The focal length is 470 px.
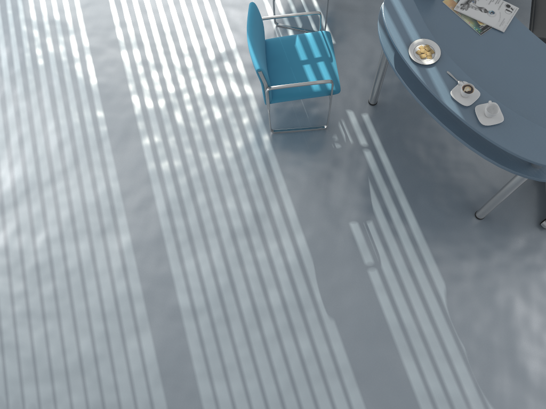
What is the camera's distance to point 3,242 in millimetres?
3085

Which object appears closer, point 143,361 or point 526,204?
point 143,361

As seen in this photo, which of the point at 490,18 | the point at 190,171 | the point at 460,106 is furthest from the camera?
the point at 190,171

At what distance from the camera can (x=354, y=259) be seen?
294 cm

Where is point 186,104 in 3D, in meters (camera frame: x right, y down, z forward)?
(-0.62, -0.72, 3.40)

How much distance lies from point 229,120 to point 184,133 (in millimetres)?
332

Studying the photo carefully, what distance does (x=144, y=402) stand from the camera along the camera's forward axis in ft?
8.86

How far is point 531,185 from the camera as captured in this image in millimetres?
3068

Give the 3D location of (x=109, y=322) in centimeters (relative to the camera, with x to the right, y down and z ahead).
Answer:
(-99, 72, 287)

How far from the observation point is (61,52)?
361 centimetres

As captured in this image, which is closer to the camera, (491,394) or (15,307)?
(491,394)

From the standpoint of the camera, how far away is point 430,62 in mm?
2355

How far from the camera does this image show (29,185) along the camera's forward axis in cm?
322

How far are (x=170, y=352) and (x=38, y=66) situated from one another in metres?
2.38

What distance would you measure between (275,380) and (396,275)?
959 mm

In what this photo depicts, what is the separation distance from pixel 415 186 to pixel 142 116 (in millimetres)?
1953

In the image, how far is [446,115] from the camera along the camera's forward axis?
7.93 feet

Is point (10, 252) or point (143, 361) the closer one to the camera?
point (143, 361)

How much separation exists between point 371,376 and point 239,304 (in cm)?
87

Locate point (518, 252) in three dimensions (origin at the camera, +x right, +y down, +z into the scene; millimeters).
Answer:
(1511, 294, 2916)

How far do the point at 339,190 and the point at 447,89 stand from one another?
1.02 metres

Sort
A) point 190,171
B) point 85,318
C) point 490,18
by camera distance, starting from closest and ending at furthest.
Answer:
point 490,18 < point 85,318 < point 190,171

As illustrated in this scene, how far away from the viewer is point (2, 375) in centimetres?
279
